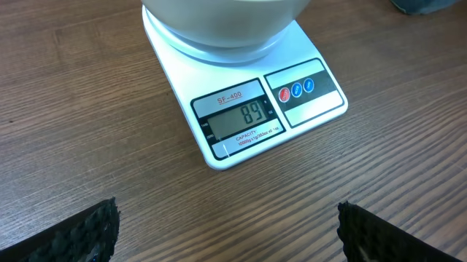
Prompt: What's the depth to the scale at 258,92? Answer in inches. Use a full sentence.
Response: The camera sees the scale at 258,92 at a depth of 8 in.

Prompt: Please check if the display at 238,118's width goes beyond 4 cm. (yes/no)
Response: No

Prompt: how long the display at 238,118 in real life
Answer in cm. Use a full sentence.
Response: Taking its longest dimension, the display at 238,118 measures about 5 cm.

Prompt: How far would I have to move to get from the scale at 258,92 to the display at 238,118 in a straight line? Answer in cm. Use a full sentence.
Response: The straight-line distance between the scale at 258,92 and the display at 238,118 is 3 cm.

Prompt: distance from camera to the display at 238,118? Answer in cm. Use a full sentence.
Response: In camera coordinates, the display at 238,118 has a depth of 20 cm.

